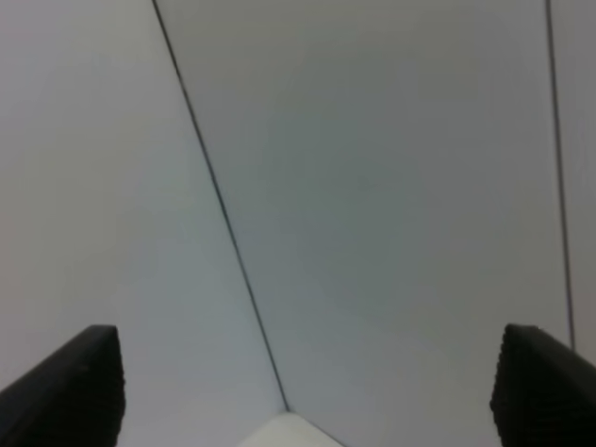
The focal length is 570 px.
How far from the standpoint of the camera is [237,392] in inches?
27.65

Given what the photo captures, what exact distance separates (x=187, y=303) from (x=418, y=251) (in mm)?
313

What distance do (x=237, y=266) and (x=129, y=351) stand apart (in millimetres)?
154

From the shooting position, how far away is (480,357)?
0.423 metres

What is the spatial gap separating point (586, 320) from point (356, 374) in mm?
271

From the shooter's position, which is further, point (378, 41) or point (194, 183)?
point (194, 183)

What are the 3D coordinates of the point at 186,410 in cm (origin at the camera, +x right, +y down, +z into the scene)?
(-12.7, 21.3, 65.7)

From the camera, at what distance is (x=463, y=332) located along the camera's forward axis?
42.4 cm

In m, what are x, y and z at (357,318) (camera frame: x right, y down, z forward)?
(0.055, 0.087, 0.526)

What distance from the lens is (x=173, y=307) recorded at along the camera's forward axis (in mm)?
633

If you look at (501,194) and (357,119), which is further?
(357,119)

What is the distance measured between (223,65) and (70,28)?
0.144 metres

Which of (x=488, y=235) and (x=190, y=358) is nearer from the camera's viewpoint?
(x=488, y=235)

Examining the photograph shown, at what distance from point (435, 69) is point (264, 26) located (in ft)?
0.560

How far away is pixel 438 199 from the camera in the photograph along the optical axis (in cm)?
38.9

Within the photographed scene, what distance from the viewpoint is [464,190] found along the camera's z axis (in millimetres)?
369

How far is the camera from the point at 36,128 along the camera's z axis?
52.5 centimetres

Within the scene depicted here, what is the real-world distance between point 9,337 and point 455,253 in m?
0.395

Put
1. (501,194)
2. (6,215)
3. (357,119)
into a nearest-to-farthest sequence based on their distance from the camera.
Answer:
(501,194) < (357,119) < (6,215)

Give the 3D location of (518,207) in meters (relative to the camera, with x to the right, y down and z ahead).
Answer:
(0.131, -0.009, 0.343)

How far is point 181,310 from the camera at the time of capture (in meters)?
0.641

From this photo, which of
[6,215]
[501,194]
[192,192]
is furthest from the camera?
[192,192]

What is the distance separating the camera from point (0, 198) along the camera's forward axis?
1.679 ft
